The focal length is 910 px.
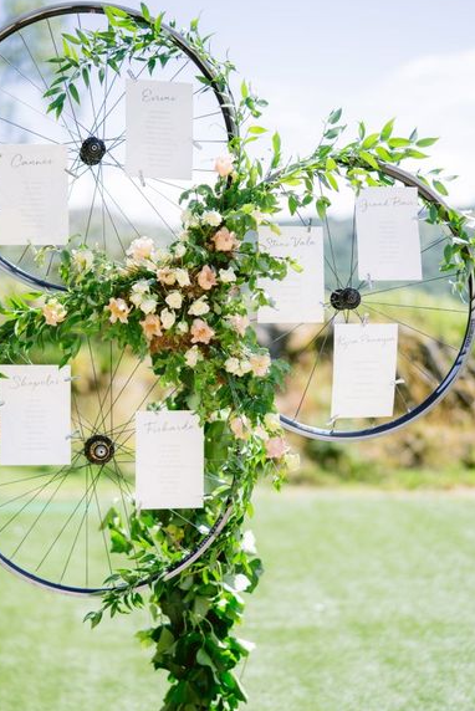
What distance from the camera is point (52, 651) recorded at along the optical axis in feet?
10.3

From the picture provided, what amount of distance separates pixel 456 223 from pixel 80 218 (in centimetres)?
440

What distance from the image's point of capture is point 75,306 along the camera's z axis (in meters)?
1.60

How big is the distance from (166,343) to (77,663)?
1.82 metres

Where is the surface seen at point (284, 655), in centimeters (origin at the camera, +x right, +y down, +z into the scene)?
(16, 101, 305)

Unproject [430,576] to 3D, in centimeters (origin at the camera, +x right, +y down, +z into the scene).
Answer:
(81, 93, 384)

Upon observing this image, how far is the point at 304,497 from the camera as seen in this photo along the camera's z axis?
5.28m

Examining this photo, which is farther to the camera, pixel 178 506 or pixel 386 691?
pixel 386 691

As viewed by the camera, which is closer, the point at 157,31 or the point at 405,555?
the point at 157,31

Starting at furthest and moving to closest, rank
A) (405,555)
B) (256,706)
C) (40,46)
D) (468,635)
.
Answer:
(40,46)
(405,555)
(468,635)
(256,706)

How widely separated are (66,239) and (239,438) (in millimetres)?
485

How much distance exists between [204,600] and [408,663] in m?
1.50

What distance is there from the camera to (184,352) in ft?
5.34

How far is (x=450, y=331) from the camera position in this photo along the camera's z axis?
21.1ft

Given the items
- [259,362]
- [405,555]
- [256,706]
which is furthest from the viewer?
[405,555]

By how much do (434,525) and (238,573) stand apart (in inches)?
118

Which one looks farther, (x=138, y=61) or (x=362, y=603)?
(x=362, y=603)

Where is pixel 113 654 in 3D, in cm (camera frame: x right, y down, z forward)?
(-43, 103, 311)

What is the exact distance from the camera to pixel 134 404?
20.8ft

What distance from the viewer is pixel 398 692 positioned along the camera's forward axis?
9.07 ft

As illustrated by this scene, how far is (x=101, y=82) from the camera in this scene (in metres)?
1.69

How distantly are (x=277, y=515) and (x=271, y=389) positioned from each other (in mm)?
3299

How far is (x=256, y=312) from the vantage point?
5.61 feet
